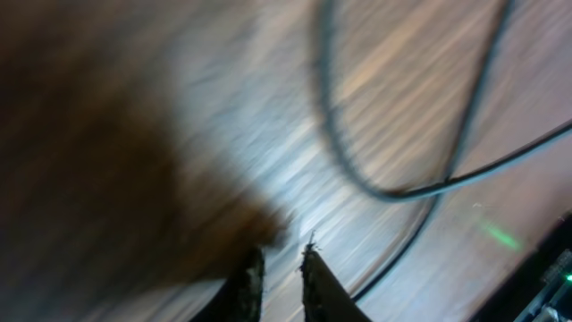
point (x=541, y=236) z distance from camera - 12.6 inches.
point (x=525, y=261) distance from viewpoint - 12.7 inches.
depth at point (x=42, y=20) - 1.8 inches.
